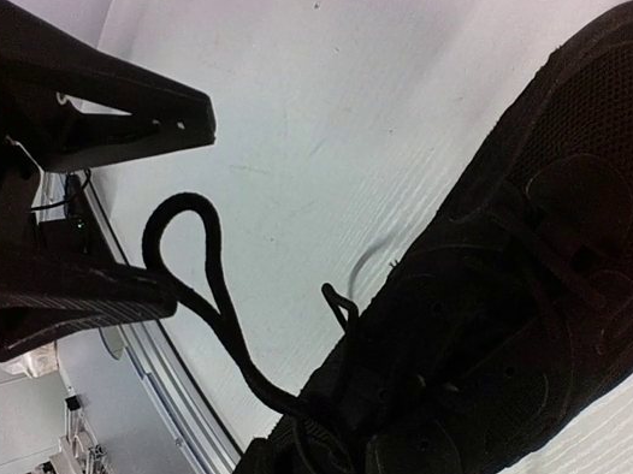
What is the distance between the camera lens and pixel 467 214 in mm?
116

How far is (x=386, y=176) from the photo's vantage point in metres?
0.210

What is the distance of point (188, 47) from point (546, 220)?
315mm

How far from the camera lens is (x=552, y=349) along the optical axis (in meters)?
0.096

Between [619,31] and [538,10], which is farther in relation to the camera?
[538,10]

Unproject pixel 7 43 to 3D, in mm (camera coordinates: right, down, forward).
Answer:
(-79, -50, 78)

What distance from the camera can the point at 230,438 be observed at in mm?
347

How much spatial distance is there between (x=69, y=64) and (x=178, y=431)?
39.9cm

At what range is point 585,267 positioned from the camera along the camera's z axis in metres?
0.091

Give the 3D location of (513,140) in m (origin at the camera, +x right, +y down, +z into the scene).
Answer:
(0.058, -0.029, 0.111)

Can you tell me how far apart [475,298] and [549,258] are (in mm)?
23

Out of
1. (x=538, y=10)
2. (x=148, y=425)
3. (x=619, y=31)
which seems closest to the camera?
(x=619, y=31)

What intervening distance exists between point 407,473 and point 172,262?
1.081 ft

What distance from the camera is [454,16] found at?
0.171 m

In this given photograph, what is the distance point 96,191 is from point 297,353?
1.197 feet

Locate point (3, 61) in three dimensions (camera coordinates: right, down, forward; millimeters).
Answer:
(-80, -45, 79)

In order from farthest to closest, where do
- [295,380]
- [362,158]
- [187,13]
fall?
1. [187,13]
2. [295,380]
3. [362,158]

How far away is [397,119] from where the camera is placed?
0.658ft

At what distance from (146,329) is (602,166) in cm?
42.2

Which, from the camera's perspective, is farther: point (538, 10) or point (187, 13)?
point (187, 13)

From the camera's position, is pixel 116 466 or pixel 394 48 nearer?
pixel 394 48

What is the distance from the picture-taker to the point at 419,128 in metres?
0.194

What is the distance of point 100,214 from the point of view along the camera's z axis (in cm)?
46.6
